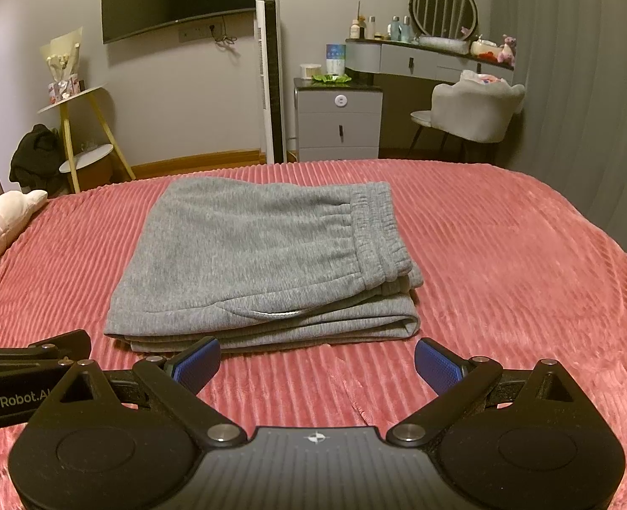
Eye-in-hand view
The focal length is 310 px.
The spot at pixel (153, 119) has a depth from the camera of 164 cm.
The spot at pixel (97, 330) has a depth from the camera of 29 cm.
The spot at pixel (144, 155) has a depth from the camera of 177 cm.
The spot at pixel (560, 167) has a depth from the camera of 103 cm.
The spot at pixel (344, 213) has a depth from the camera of 34 cm.
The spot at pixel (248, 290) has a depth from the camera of 27 cm.
